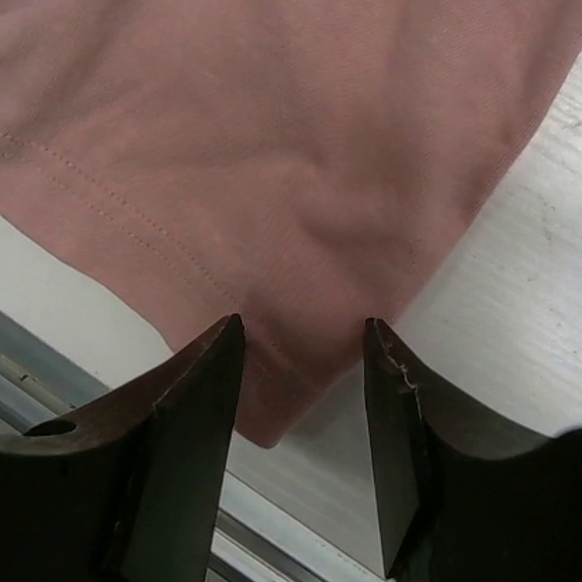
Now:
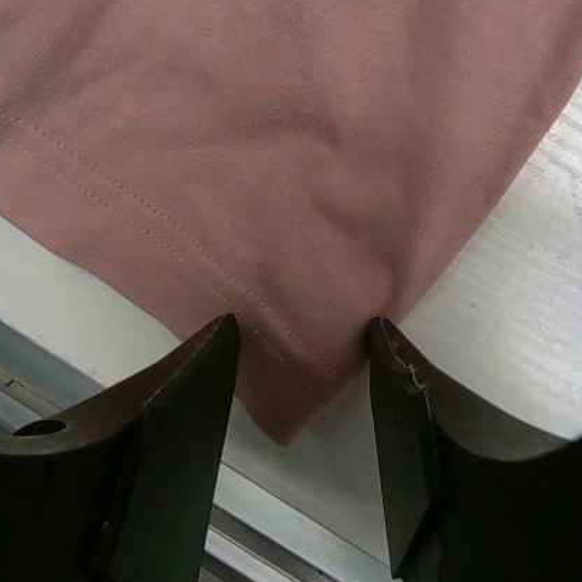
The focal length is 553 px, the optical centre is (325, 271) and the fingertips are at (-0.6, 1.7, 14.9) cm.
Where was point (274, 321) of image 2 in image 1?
[260, 330]
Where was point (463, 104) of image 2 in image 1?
[438, 130]
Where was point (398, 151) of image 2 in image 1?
[377, 172]
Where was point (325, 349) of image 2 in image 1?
[307, 357]
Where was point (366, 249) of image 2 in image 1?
[348, 263]
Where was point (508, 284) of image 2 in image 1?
[481, 303]
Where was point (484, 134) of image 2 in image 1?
[459, 158]
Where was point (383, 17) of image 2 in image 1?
[363, 48]
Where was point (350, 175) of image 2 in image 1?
[333, 194]
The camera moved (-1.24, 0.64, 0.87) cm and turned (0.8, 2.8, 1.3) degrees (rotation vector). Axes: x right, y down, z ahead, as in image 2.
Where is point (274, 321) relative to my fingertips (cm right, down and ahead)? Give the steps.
In image 1: (260, 330)
Lens distortion: small
Corrected for the turn = (260, 330) rotated by (-0.8, -2.8, -1.3) degrees = (234, 340)
Shift in x = 234 - 274 = -40 px
Pixels from centre = 234 - 325 = -91 px
Depth = (focal length * move right - pixels from centre * move ahead) / shift = (553 * (-1.24) - (-91) * 0.87) / (-40) = (-685.72 - (-79.17)) / (-40) = -606.55 / (-40) = 15.2 cm
Right of the camera = (x - centre x) * depth / focal length = (274 - 325) * 15.2 / 553 = -1.4 cm
Down from the camera = (y - centre y) * depth / focal length = (321 - 271) * 15.2 / 553 = 1.4 cm
From the fingertips = (right, down, depth) - fingertips = (-1.4, 1.4, 15.2) - (-0.6, 1.7, 14.9) = (-0.8, -0.3, 0.3) cm
Would closing now pinch that exact spot? yes
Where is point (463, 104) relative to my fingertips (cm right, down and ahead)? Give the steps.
In image 1: (438, 130)
Lens distortion: small
Corrected for the turn = (438, 130) rotated by (-0.8, -2.8, -1.3) degrees = (407, 137)
Shift in x = 407 - 463 = -56 px
Pixels from centre = 407 - 325 = 82 px
Depth = (focal length * move right - pixels from centre * move ahead) / shift = (553 * (-1.24) - 82 * 0.87) / (-56) = (-685.72 - 71.34) / (-56) = -757.06 / (-56) = 13.5 cm
Right of the camera = (x - centre x) * depth / focal length = (463 - 325) * 13.5 / 553 = 3.4 cm
Down from the camera = (y - centre y) * depth / focal length = (104 - 271) * 13.5 / 553 = -4.1 cm
From the fingertips = (right, down, depth) - fingertips = (3.4, -4.1, 13.5) - (-0.6, 1.7, 14.9) = (4.0, -5.8, -1.4) cm
Would closing now pinch that exact spot? no
